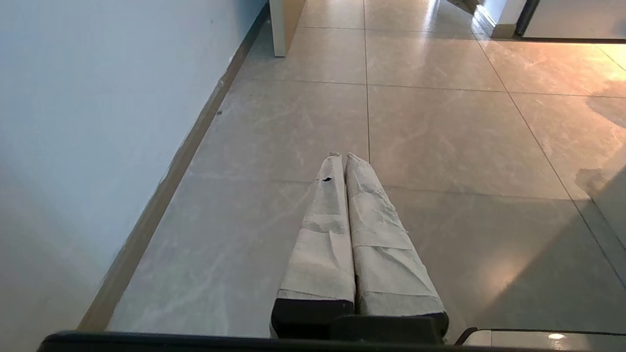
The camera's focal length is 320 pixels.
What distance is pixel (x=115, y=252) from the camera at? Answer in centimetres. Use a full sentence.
The distance between the lens and pixel (x=115, y=252) is 73.6 centimetres.
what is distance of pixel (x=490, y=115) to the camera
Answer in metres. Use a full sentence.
The estimated depth of pixel (x=490, y=115) from the camera is 1.263 metres.
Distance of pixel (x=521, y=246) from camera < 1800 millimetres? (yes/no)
Yes
